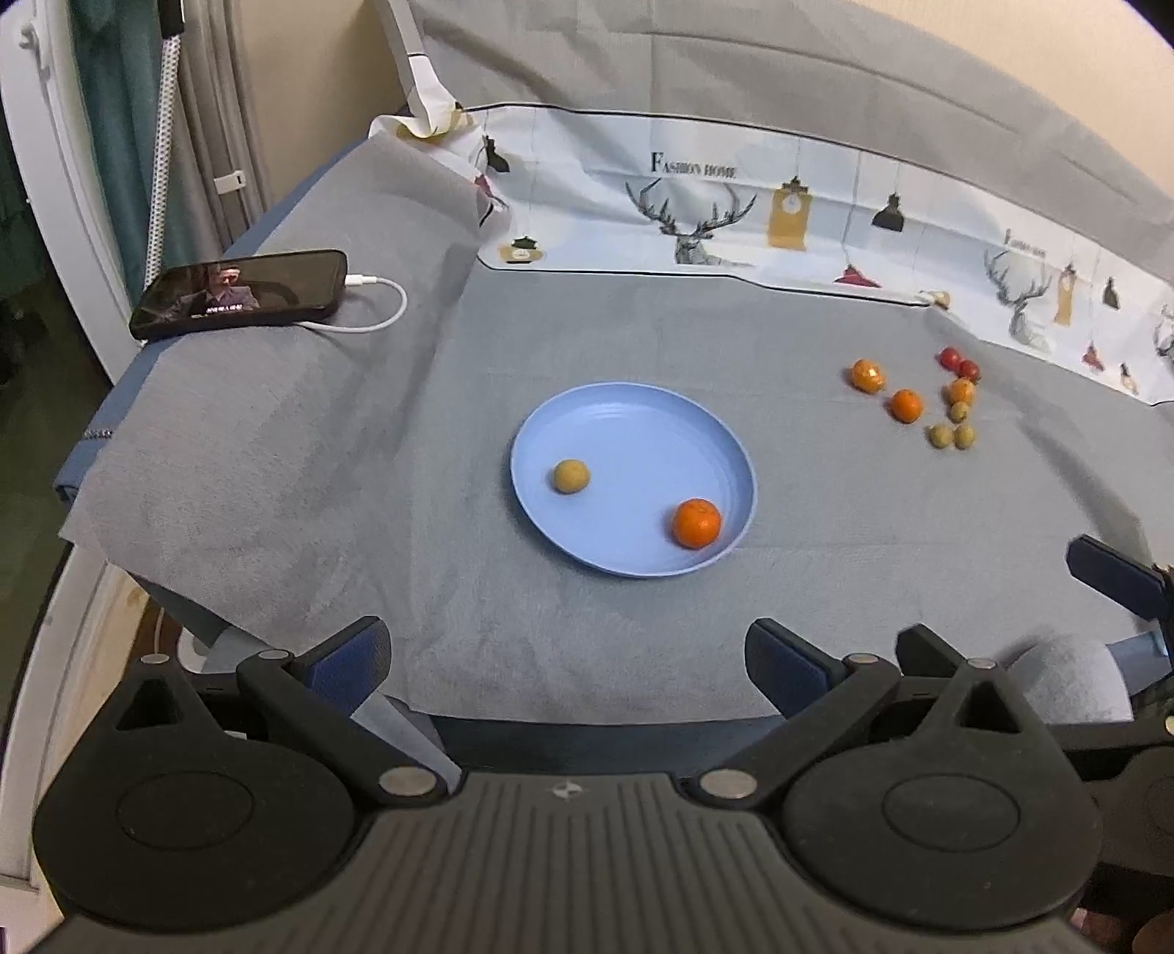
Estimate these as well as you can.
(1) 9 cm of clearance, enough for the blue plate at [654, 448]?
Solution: No
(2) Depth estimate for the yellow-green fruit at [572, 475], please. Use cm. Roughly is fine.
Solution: 42 cm
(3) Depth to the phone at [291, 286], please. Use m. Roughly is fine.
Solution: 0.32 m
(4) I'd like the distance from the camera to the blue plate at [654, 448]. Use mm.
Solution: 463 mm
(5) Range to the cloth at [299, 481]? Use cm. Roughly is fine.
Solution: 29 cm
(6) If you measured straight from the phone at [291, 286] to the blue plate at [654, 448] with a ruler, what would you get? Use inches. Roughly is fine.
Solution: 12 in
